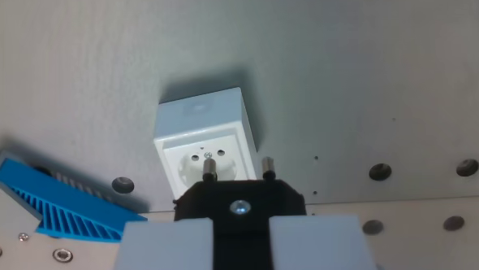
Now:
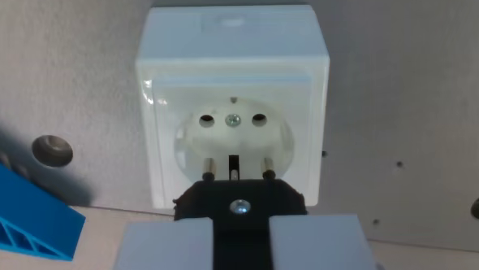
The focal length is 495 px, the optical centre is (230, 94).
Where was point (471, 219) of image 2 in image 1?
[371, 181]
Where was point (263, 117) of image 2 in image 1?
[222, 151]
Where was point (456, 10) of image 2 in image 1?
[314, 76]
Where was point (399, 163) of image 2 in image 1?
[315, 157]
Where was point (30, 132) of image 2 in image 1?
[109, 177]
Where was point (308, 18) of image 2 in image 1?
[235, 97]
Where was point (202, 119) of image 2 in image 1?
[193, 157]
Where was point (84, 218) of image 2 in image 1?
[146, 219]
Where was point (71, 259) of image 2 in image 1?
hidden
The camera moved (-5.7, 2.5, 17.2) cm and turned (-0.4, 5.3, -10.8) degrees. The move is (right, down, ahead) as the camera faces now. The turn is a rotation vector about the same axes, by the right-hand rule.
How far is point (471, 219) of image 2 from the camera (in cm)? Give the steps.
Same point in image 1: (371, 181)
Lens distortion: small
With the camera's turn undone = (371, 181) rotated by (0.4, -5.3, 10.8) degrees = (305, 196)
Shift in x = 305 - 471 = -166 px
Pixels from centre = 305 - 230 = 75 px
Depth = (focal length * move right - pixels from centre * move ahead) / shift = (495 * (-5.7) - 75 * 17.2) / (-166) = (-2821.5 - 1290) / (-166) = -4111.5 / (-166) = 24.8 cm
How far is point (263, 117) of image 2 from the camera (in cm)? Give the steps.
Same point in image 1: (222, 151)
Lens distortion: small
With the camera's turn undone = (222, 151) rotated by (0.4, -5.3, 10.8) degrees = (166, 141)
Shift in x = 166 - 263 = -97 px
Pixels from centre = 166 - 230 = -64 px
Depth = (focal length * move right - pixels from centre * move ahead) / shift = (495 * (-5.7) - (-64) * 17.2) / (-97) = (-2821.5 - (-1100.8)) / (-97) = -1720.7 / (-97) = 17.7 cm
